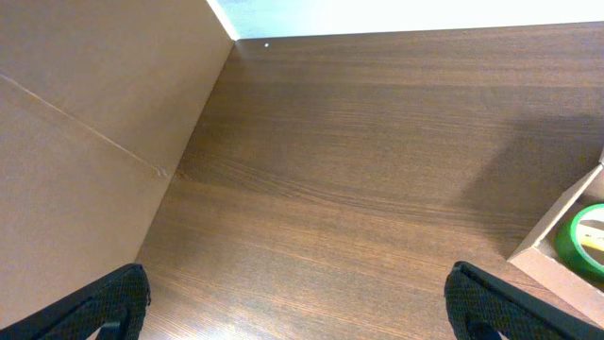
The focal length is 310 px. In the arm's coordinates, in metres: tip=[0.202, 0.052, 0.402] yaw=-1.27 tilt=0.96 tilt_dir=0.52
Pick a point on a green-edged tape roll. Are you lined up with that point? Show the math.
Green-edged tape roll: pixel (578, 259)
Going straight down, the gripper lands at: (386, 316)
Gap right in the image: about 0.241 m
Gap up in the image: about 0.062 m
Image right, in the arm's axes = (cos(yaw), sin(yaw)) = (cos(-1.27), sin(-1.27)) = (0.296, -0.955)
Image up, in the arm's axes = (-sin(yaw), cos(yaw)) = (0.955, 0.296)
Move = gap right * image right + gap up * image up = 0.241 * (0.296, -0.955) + 0.062 * (0.955, 0.296) = (0.131, -0.212) m
Goal = tip + move = (0.202, 0.052) + (0.131, -0.212) = (0.333, -0.160) m
Length of the move = sqrt(0.131^2 + (-0.212)^2) = 0.249 m
Lined up (within 0.02 m)? 0.249 >= 0.02, so no
